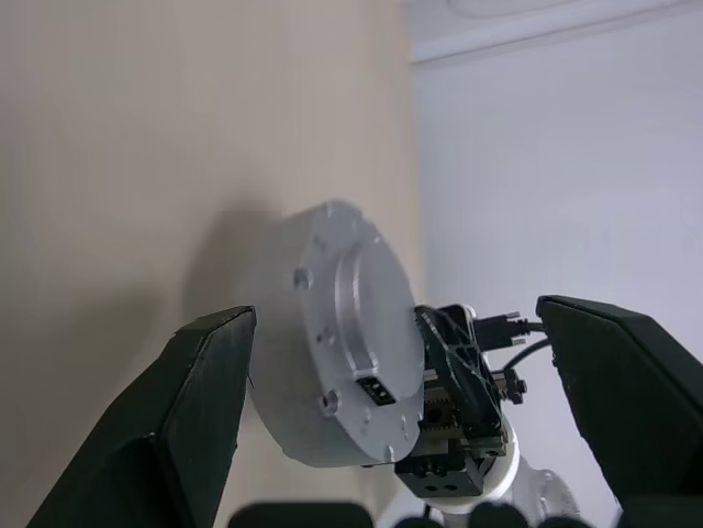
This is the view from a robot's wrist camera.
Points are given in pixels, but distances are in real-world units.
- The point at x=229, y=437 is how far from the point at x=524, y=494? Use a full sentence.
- The 3D distance between the point at x=524, y=494 and the point at x=229, y=437 comes to 10.4 in.
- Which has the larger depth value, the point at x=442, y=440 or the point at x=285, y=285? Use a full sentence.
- Measured from the camera, the farther of the point at x=442, y=440 and the point at x=285, y=285 is the point at x=442, y=440.
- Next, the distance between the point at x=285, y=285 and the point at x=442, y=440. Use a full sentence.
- Measured in 3D, the distance from the point at x=285, y=285 to the point at x=442, y=440 is 5.5 in.
